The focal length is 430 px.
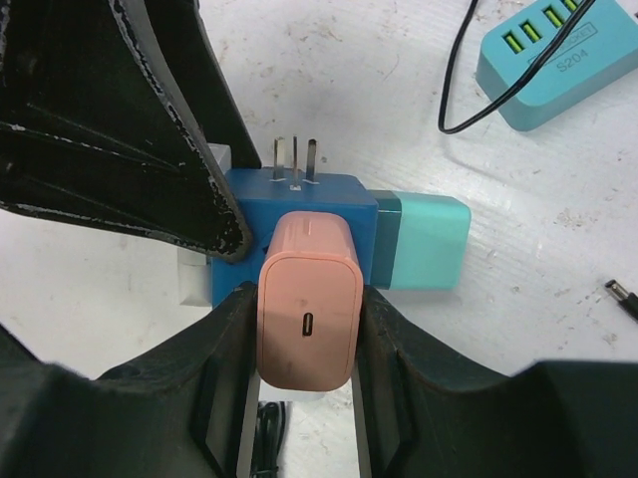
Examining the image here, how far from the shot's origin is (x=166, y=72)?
119 mm

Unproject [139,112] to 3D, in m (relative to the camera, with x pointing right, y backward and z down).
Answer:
(-0.051, -0.121, -0.036)

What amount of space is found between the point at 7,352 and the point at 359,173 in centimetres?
29.3

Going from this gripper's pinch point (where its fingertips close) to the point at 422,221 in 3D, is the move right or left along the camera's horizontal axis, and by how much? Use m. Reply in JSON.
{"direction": "right", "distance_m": 0.047}

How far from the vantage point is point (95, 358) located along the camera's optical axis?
29.7 centimetres

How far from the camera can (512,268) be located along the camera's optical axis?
0.23 meters

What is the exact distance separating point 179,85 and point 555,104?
18.0 centimetres

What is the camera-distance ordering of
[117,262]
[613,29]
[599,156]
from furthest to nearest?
[117,262] → [599,156] → [613,29]

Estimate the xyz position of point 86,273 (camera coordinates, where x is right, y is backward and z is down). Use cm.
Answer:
(-16.8, -30.9, 2.5)

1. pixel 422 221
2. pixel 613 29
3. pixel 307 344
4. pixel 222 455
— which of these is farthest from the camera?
pixel 613 29

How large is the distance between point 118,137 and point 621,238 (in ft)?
0.76

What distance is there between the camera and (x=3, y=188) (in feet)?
0.39

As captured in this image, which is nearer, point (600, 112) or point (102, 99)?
point (102, 99)

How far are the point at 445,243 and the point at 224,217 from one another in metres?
0.09

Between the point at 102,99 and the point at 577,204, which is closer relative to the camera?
the point at 102,99

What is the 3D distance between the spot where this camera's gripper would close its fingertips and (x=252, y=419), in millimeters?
45

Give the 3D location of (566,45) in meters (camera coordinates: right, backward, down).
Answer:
(0.120, -0.208, -0.094)

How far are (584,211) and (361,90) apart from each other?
143 millimetres

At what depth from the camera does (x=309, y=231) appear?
0.417 feet

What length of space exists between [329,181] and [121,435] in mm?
140

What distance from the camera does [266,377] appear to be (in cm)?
11.8

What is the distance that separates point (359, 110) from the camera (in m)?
0.27

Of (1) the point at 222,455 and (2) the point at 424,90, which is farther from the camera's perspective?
(2) the point at 424,90

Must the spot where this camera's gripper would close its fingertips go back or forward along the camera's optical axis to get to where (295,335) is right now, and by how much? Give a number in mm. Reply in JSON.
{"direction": "back", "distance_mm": 35}

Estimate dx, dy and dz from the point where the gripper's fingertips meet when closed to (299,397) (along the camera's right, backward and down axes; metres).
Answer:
(-0.007, -0.103, 0.075)

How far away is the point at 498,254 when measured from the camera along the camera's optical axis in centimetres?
23.2

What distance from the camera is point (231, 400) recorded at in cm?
9.2
